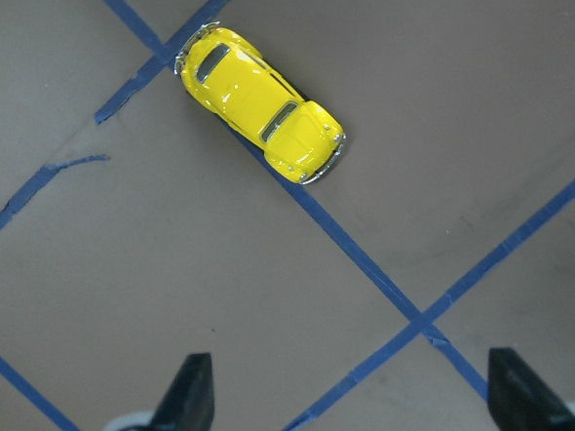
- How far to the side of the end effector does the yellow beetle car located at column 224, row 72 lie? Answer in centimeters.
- left: 6.3cm
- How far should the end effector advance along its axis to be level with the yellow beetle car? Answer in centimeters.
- 11.0cm
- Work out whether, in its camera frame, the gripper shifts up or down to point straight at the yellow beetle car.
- up
